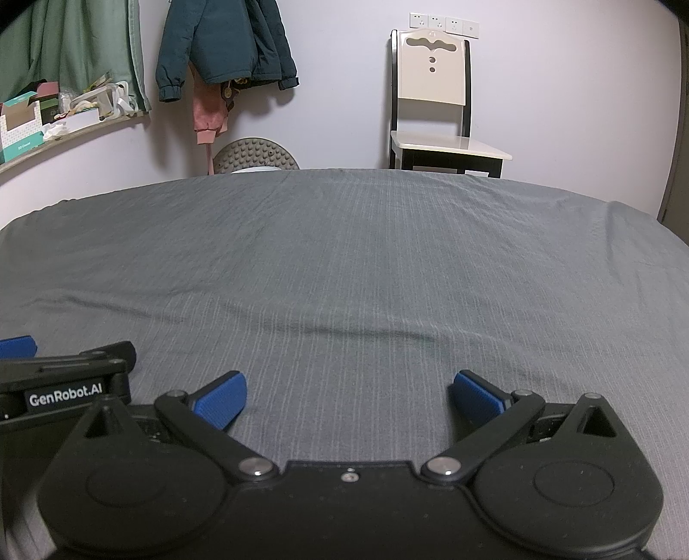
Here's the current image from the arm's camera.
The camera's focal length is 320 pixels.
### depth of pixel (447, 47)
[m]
1.026 m

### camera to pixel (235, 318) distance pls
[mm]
178 mm

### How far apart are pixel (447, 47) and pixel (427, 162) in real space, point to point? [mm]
657 mm

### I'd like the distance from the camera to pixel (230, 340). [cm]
16.5 cm

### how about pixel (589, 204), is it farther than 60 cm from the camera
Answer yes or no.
no

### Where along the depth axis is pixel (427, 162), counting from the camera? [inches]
39.0 in

